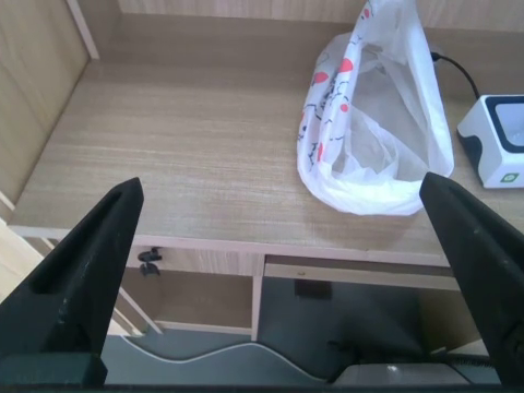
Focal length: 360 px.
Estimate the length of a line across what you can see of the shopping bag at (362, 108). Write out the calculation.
Actual size ≈ 17.0 cm
Endpoints: (304, 108), (443, 108)
Size in the image = 443 − 304 = 139 px
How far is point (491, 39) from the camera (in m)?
0.663
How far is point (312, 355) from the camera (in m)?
1.028
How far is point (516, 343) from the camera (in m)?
0.082
